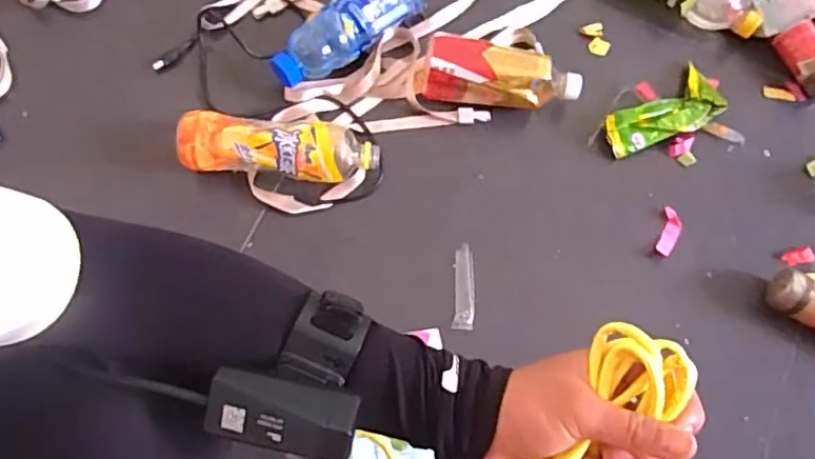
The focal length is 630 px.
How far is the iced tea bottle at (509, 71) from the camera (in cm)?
73.3
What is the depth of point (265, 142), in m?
0.665
